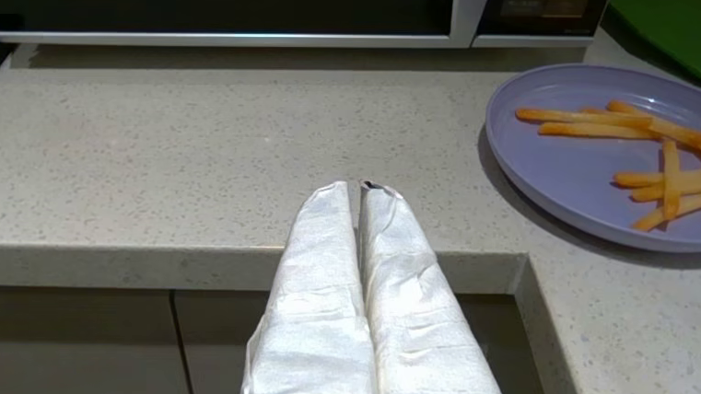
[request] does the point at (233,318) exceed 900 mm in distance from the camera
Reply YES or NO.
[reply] NO
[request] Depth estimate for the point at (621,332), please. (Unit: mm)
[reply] 320 mm
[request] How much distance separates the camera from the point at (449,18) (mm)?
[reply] 488 mm
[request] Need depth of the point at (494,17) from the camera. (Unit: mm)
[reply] 490 mm
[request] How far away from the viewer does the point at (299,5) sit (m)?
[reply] 0.472 m
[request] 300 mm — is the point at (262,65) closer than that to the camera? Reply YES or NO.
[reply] NO
